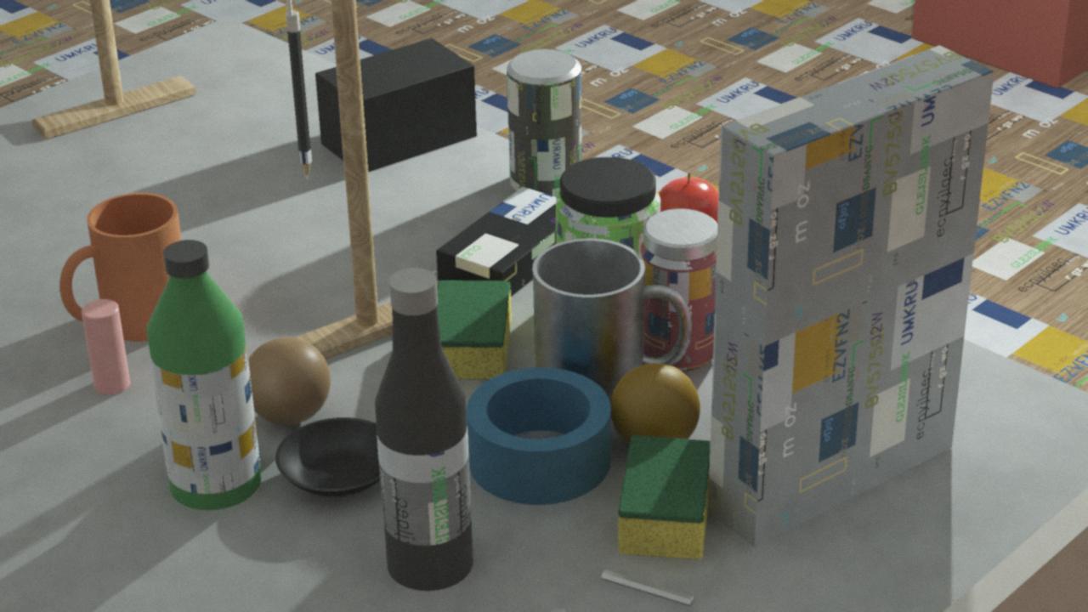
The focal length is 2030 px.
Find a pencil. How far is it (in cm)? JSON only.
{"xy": [299, 91], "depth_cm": 162.0}
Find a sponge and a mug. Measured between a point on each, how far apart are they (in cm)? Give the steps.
Sponge: at (665, 497), depth ≈ 140.5 cm
Mug: at (597, 321), depth ≈ 150.3 cm
Gap in the image plane ≈ 12.9 cm
Depth gap = 150.3 - 140.5 = 9.8 cm
Distance = √(gap in the image plane² + depth gap²) = √(12.9² + 9.8²) = 16.2 cm
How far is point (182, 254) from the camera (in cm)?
138.2
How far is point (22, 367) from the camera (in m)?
1.623
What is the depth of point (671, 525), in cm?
139.3
